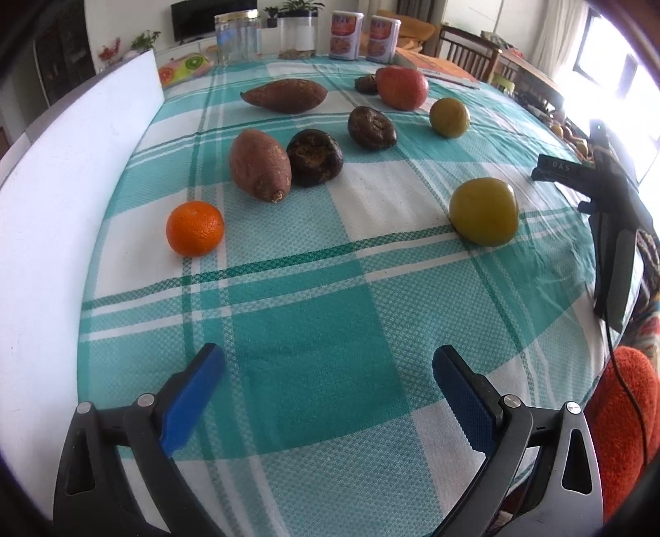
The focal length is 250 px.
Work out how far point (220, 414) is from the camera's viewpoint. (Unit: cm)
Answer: 9.8 centimeters
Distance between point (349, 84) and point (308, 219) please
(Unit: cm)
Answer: 28.5 centimeters
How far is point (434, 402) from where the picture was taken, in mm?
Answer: 106 millimeters
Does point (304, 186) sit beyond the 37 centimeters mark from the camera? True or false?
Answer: false
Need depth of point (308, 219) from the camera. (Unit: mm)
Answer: 157 millimeters
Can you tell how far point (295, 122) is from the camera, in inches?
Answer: 8.7 inches
